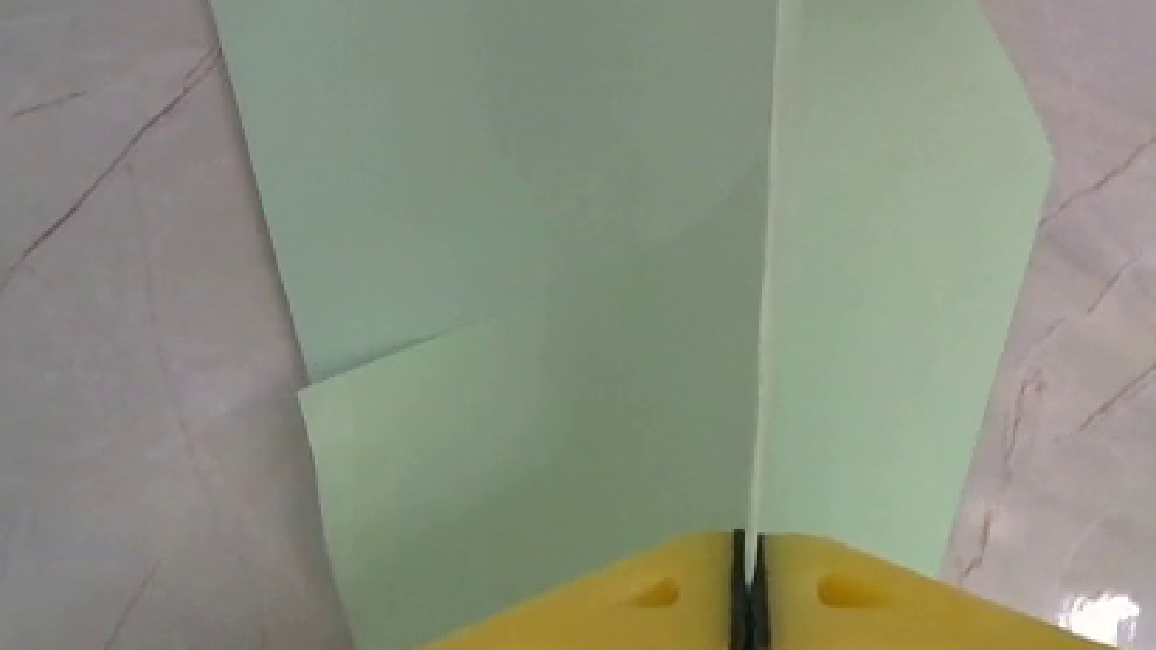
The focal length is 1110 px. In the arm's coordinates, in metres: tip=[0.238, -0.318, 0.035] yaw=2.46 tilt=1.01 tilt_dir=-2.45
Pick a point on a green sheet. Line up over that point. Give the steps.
Green sheet: pixel (628, 291)
Where the gripper would land: (692, 626)
Offset right in the image ≈ -0.009 m
Offset up in the image ≈ 0.034 m
Image right, in the arm's axes = (cos(yaw), sin(yaw)) = (cos(2.46), sin(2.46)) = (-0.777, 0.630)
Image up, in the arm's axes = (-sin(yaw), cos(yaw)) = (-0.630, -0.777)
Move = offset right * image right + offset up * image up = -0.009 * (-0.777, 0.630) + 0.034 * (-0.630, -0.777) = (-0.014, -0.032) m
New position = tip + move = (0.238, -0.318) + (-0.014, -0.032) = (0.224, -0.350) m
Length of the move = sqrt((-0.014)^2 + (-0.032)^2) = 0.035 m
Lined up before moving (within 0.02 m)? 0.035 >= 0.02, so no
